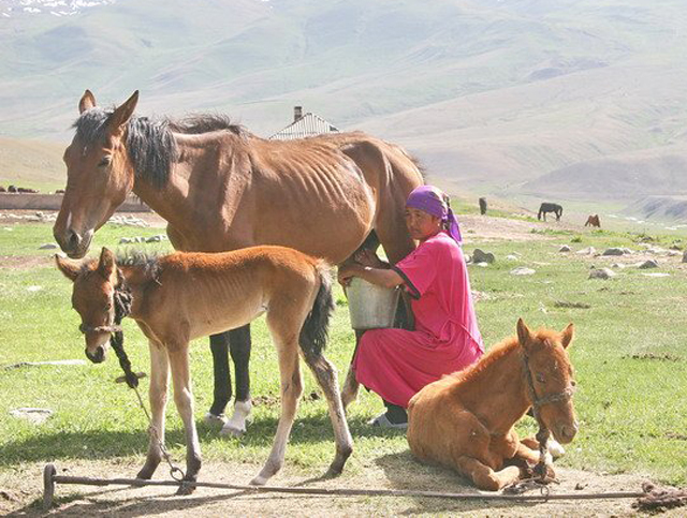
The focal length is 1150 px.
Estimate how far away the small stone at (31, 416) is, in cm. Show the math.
Endpoints: (10, 413), (52, 415)
Physical span: about 37.3 cm
Apparent span = sqrt((52 - 10)^2 + (415 - 413)^2) = 42 px
Distance from the camera = focal length * physical span / apparent span = 1150 * 37.3 / 42 = 1021.3 cm
